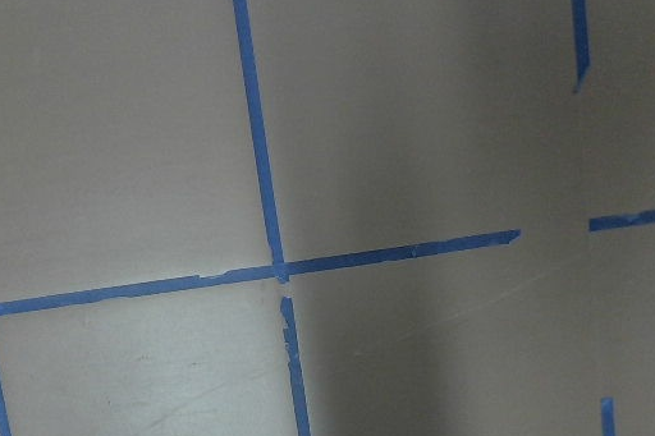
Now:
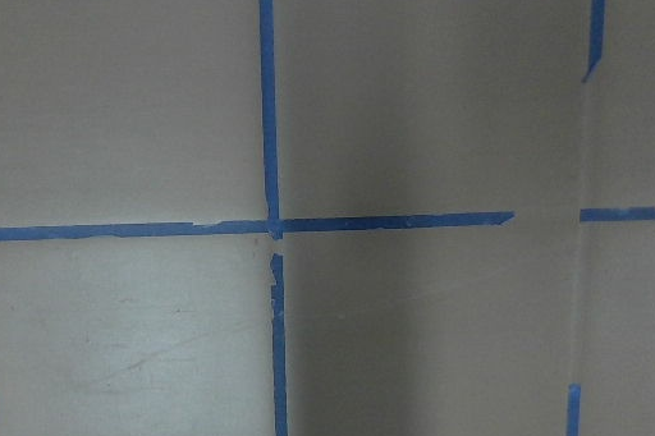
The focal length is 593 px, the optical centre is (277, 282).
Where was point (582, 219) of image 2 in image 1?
[592, 229]
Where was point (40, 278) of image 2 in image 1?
[56, 345]
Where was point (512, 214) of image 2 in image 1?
[519, 231]
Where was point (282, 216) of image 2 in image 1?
[286, 259]
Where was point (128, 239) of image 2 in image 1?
[138, 298]
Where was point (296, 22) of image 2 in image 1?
[279, 69]
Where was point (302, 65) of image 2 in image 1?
[290, 110]
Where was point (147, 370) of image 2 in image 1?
[170, 425]
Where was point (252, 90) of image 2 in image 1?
[244, 139]
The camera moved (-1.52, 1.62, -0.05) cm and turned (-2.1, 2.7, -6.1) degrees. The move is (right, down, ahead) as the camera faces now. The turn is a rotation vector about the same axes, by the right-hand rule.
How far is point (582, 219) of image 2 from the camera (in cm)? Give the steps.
Same point in image 1: (592, 229)
Lens distortion: small
With the camera's turn undone = (592, 229) rotated by (2.1, -2.7, 6.1) degrees = (563, 240)
Shift in y = 240 − 219 = 21 px
Pixels from centre = 240 − 282 = -42 px
Depth = (focal length × move down − pixels from centre × move ahead) / shift = (593 × 1.62 − (-42) × (-0.05)) / 21 = (960.66 − 2.1) / 21 = 958.56 / 21 = 45.6 cm
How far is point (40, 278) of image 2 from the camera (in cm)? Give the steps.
Same point in image 1: (56, 345)
Lens distortion: small
With the camera's turn undone = (56, 345) rotated by (2.1, -2.7, 6.1) degrees = (20, 298)
Shift in x = 20 − 40 = -20 px
Pixels from centre = 20 − 277 = -257 px
Depth = (focal length × move right − pixels from centre × move ahead) / shift = (593 × (-1.52) − (-257) × (-0.05)) / (-20) = (-901.36 − 12.85) / (-20) = -914.21 / (-20) = 45.7 cm
